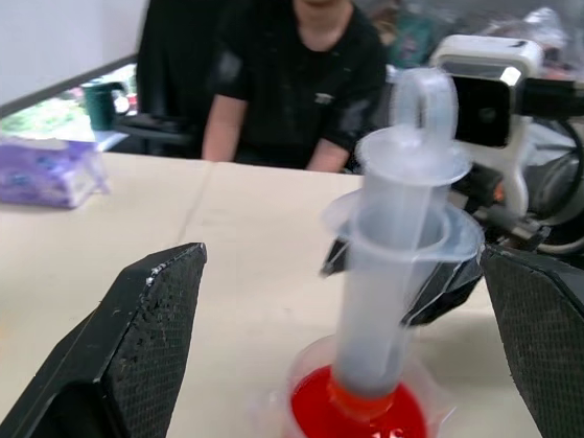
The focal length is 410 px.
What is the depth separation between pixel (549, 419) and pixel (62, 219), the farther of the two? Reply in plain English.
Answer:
By about 42.6cm.
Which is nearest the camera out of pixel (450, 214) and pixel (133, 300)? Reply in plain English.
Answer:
The nearer one is pixel (133, 300).
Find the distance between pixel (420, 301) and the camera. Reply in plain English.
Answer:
Somewhere near 15.7cm.
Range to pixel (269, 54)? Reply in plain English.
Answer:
89.2cm or so.
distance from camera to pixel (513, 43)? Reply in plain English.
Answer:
I'd estimate 17.7cm.
